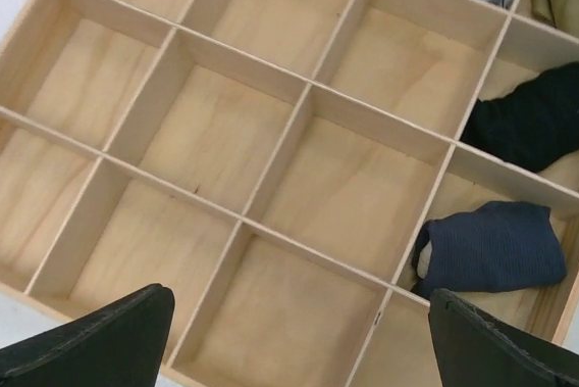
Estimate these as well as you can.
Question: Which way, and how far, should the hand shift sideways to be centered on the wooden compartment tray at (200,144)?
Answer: For the wooden compartment tray at (200,144): 8.9 cm to the left.

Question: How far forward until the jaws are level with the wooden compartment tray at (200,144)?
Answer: 20.8 cm forward.

